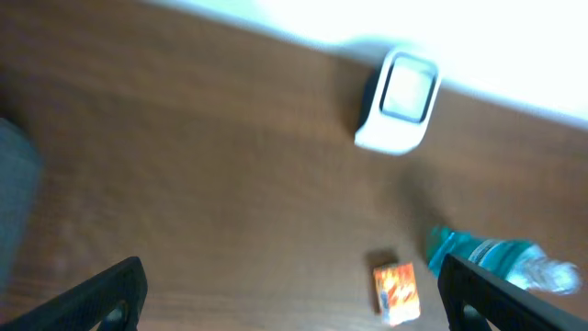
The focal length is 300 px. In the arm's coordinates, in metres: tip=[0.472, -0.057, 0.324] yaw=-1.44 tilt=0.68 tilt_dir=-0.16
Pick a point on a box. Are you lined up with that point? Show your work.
Box: at (398, 291)
Going straight down, the gripper lands at: (240, 235)
Gap right in the image ≈ 0.220 m
Gap up in the image ≈ -0.076 m
Image right, in the arm's axes = (cos(yaw), sin(yaw)) = (cos(-1.44), sin(-1.44)) = (0.130, -0.991)
Image up, in the arm's axes = (-sin(yaw), cos(yaw)) = (0.991, 0.130)
Move = gap right × image right + gap up × image up = 0.220 × (0.130, -0.991) + (-0.076) × (0.991, 0.130) = (-0.047, -0.228) m
Target = tip + move = (0.472, -0.057) + (-0.047, -0.228) = (0.425, -0.285) m
Length of the move = √((-0.047)² + (-0.228)²) = 0.233 m
Lined up (within 0.02 m)? 0.233 ≥ 0.02, so no
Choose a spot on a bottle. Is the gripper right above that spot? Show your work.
Bottle: at (496, 257)
Going straight down, the gripper lands at: (240, 235)
Gap right in the image ≈ 0.303 m
Gap up in the image ≈ -0.024 m
Image right, in the arm's axes = (cos(yaw), sin(yaw)) = (cos(-1.44), sin(-1.44)) = (0.130, -0.991)
Image up, in the arm's axes = (-sin(yaw), cos(yaw)) = (0.991, 0.130)
Move = gap right × image right + gap up × image up = 0.303 × (0.130, -0.991) + (-0.024) × (0.991, 0.130) = (0.016, -0.303) m
Target = tip + move = (0.472, -0.057) + (0.016, -0.303) = (0.488, -0.360) m
Length of the move = √(0.016² + (-0.303)²) = 0.303 m
Lined up (within 0.02 m)? 0.303 ≥ 0.02, so no
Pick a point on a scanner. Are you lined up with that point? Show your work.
Scanner: at (401, 101)
Going straight down, the gripper lands at: (240, 235)
Gap right in the image ≈ 0.212 m
Gap up in the image ≈ 0.187 m
Image right, in the arm's axes = (cos(yaw), sin(yaw)) = (cos(-1.44), sin(-1.44)) = (0.130, -0.991)
Image up, in the arm's axes = (-sin(yaw), cos(yaw)) = (0.991, 0.130)
Move = gap right × image right + gap up × image up = 0.212 × (0.130, -0.991) + 0.187 × (0.991, 0.130) = (0.213, -0.186) m
Target = tip + move = (0.472, -0.057) + (0.213, -0.186) = (0.685, -0.243) m
Length of the move = √(0.213² + (-0.186)²) = 0.283 m
Lined up (within 0.02 m)? 0.283 ≥ 0.02, so no
